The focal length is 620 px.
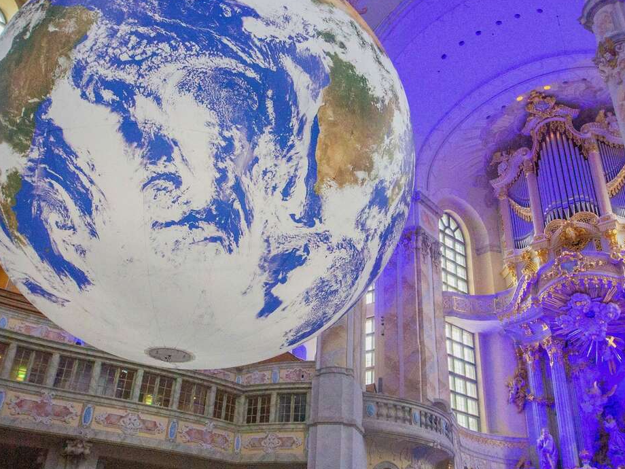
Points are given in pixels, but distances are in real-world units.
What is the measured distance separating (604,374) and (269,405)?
38.9 feet

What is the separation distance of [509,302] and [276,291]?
20.0 metres

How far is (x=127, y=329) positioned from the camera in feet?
12.3

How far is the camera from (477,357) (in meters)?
22.7

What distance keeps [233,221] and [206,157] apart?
0.36 m

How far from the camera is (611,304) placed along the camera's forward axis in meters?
19.5

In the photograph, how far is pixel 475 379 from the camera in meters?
22.4

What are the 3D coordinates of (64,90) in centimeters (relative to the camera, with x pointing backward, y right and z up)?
(-333, -132, 78)

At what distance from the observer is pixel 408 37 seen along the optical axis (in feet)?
63.4

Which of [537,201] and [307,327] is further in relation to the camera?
[537,201]

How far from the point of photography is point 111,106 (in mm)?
3217

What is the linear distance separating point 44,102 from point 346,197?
173 cm

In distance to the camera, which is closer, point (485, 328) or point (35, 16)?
point (35, 16)

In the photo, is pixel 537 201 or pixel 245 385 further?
pixel 537 201

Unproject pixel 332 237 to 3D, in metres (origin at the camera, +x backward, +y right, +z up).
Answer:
(-3.57, 0.12, -0.01)

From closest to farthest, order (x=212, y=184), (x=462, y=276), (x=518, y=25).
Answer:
1. (x=212, y=184)
2. (x=518, y=25)
3. (x=462, y=276)

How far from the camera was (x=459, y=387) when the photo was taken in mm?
21657

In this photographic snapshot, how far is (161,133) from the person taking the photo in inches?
125

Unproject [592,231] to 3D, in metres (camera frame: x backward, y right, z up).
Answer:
(-20.47, 9.49, 0.13)

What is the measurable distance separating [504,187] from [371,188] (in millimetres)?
21944

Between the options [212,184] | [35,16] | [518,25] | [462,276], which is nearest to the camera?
[212,184]

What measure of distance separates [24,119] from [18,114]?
0.06 metres

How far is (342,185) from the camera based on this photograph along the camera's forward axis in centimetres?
350
